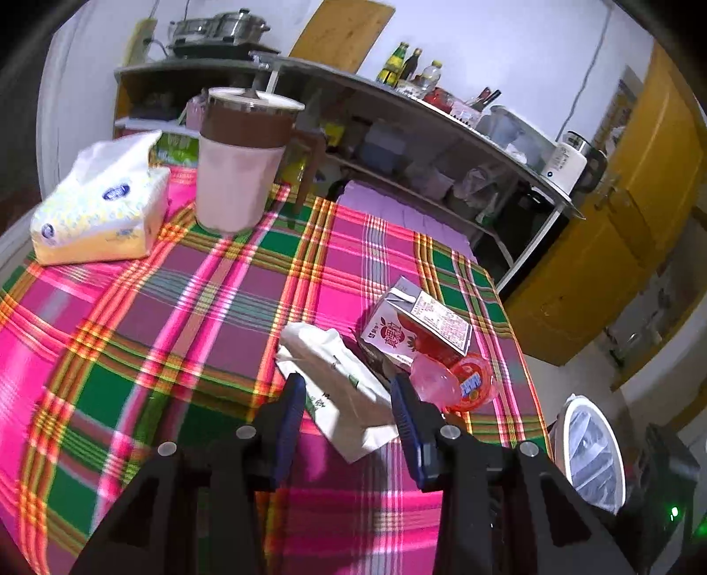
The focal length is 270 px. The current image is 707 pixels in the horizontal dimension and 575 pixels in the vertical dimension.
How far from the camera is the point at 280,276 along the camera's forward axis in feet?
0.762

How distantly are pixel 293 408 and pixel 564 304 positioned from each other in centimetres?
135.2

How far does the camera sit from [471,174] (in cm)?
84.8

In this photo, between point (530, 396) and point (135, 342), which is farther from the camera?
point (530, 396)

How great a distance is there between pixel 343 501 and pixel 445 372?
0.106m

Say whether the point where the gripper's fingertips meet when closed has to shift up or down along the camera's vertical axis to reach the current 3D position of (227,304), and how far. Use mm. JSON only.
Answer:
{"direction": "up", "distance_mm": 38}

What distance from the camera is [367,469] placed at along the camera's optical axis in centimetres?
14.8

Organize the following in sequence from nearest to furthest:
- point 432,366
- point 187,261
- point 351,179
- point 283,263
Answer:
point 432,366, point 187,261, point 283,263, point 351,179

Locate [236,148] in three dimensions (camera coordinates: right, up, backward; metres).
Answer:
(-0.092, 0.129, -0.177)

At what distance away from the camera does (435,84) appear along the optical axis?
731mm

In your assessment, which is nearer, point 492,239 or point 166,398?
point 166,398

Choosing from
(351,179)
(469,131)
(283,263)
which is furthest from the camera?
(351,179)

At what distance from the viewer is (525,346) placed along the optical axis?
3.904ft

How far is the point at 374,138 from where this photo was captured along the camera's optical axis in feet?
2.953

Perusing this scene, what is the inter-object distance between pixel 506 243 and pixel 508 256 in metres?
0.132

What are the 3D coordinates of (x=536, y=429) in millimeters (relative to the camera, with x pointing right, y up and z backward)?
(198, -128, -218)

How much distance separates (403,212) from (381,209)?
10.6 cm

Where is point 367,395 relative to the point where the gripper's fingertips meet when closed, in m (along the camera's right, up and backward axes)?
(0.009, -0.008, -0.001)

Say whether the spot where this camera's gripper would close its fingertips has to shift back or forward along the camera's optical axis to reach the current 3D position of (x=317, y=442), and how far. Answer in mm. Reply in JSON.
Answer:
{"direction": "forward", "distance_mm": 20}

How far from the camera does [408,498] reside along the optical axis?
0.141 m

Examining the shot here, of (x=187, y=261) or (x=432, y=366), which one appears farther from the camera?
(x=187, y=261)

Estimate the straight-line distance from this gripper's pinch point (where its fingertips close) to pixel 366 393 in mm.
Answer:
11

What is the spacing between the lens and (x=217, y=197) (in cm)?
21.0

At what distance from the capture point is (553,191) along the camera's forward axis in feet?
2.065

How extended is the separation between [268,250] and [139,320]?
0.455 ft

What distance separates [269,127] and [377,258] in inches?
7.30

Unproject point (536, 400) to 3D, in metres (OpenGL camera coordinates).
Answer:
(0.216, -0.106, -0.248)
